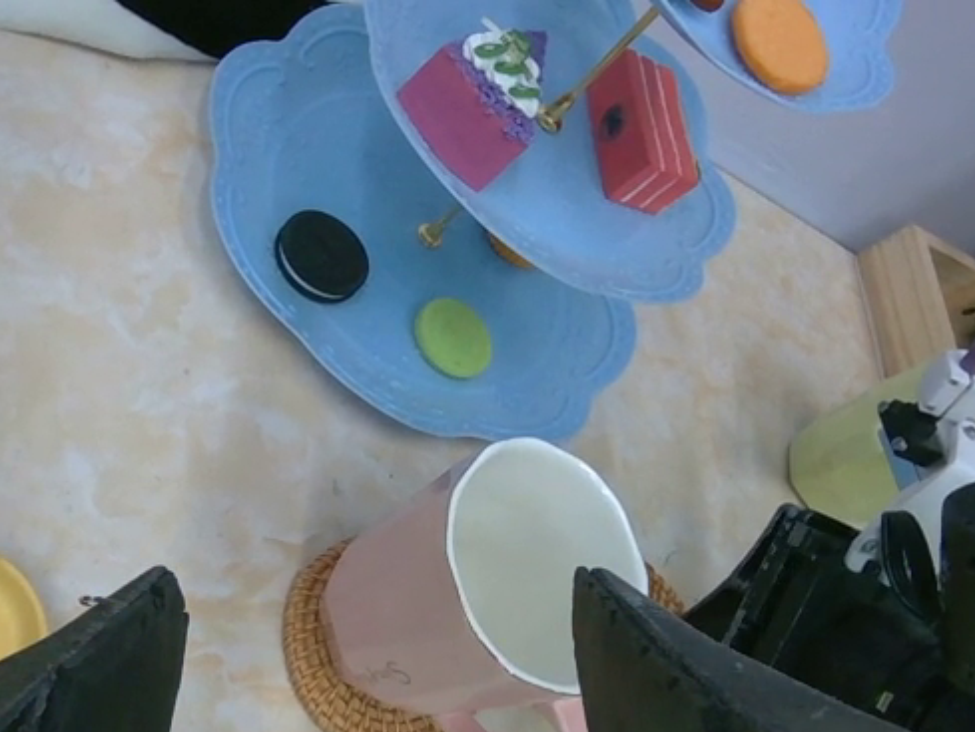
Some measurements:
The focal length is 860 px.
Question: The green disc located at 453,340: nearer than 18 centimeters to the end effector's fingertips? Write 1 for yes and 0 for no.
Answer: 0

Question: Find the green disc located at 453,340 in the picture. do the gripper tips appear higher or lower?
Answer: In the picture, the gripper tips appear lower than the green disc located at 453,340.

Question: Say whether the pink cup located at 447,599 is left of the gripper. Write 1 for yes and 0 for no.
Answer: 0

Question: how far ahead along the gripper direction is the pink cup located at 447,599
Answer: Something like 5.6 centimeters.

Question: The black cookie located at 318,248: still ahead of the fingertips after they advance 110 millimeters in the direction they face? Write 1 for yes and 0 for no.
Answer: 1

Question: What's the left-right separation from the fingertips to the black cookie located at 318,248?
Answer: Roughly 2.8 centimeters to the left.

